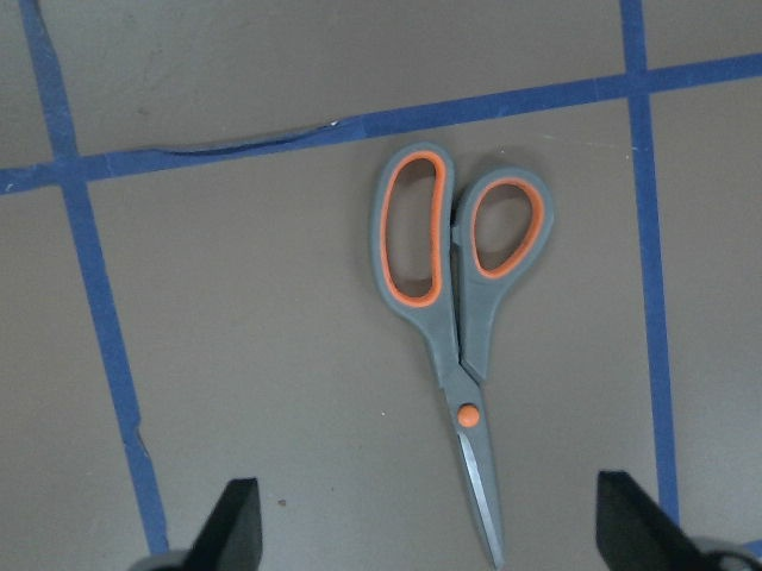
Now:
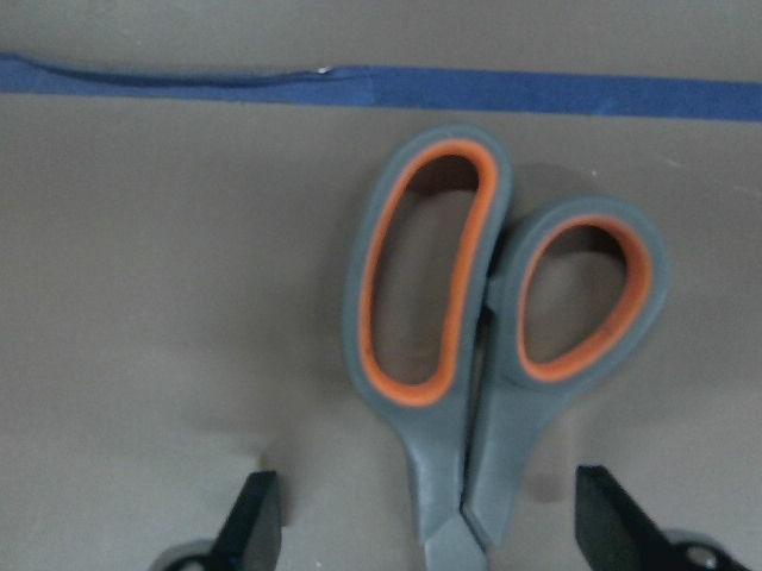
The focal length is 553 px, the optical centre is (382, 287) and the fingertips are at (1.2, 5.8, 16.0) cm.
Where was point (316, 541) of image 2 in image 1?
[379, 399]
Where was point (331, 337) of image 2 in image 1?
[367, 278]
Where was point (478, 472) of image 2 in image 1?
[465, 339]
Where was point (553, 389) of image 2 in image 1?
[499, 282]
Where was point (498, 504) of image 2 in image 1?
[481, 355]
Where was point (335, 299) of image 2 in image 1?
[365, 255]
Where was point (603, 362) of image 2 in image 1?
[525, 261]
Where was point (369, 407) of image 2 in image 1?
[395, 314]
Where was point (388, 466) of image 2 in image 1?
[413, 347]
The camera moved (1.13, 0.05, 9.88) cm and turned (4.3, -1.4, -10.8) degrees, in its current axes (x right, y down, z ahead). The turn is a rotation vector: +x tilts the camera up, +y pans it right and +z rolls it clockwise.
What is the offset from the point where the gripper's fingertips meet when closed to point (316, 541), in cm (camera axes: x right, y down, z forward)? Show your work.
In image 1: (379, 399)
Lens distortion: small
Corrected for the turn = (379, 399) rotated by (-4.3, 1.4, 10.8) degrees = (367, 441)
Parallax in y = 441 - 541 = -100 px
Pixels from centre = 441 - 287 = 154 px
Depth = (focal length * move down - pixels from centre * move ahead) / parallax = (553 * 0.05 - 154 * 9.88) / (-100) = (27.65 - 1521.52) / (-100) = -1493.87 / (-100) = 14.9 cm
Right of the camera = (x - centre x) * depth / focal length = (316 - 382) * 14.9 / 553 = -1.8 cm
Down from the camera = (y - centre y) * depth / focal length = (541 - 287) * 14.9 / 553 = 6.8 cm
Offset = (right, down, depth) - fingertips = (-1.8, 6.8, 14.9) - (1.2, 5.8, 16.0) = (-3.0, 1.0, -1.1) cm
Between the fingers? maybe
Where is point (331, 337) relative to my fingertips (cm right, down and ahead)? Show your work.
In image 1: (367, 278)
Lens distortion: small
Corrected for the turn = (367, 278) rotated by (-4.3, 1.4, 10.8) degrees = (378, 318)
Parallax in x = 378 - 331 = 47 px
Pixels from centre = 378 - 382 = -4 px
Depth = (focal length * move right - pixels from centre * move ahead) / parallax = (553 * 1.13 - (-4) * 9.88) / 47 = (624.89 - (-39.52)) / 47 = 664.41 / 47 = 14.1 cm
Right of the camera = (x - centre x) * depth / focal length = (331 - 382) * 14.1 / 553 = -1.3 cm
Down from the camera = (y - centre y) * depth / focal length = (337 - 287) * 14.1 / 553 = 1.3 cm
Offset = (right, down, depth) - fingertips = (-1.3, 1.3, 14.1) - (1.2, 5.8, 16.0) = (-2.5, -4.5, -1.9) cm
Between the fingers? no
